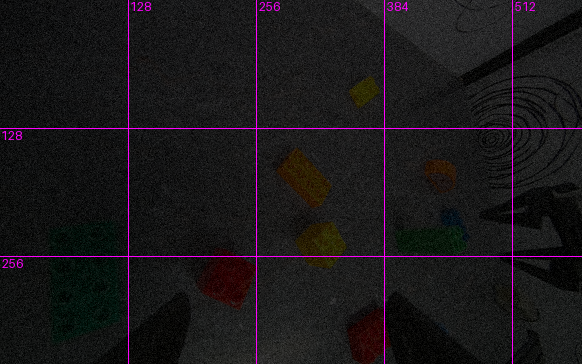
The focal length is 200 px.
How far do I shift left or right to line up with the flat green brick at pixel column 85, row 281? Left 12.8 centimetres
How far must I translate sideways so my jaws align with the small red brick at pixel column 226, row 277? Left 4.6 centimetres
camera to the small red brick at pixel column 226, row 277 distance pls 15.2 centimetres
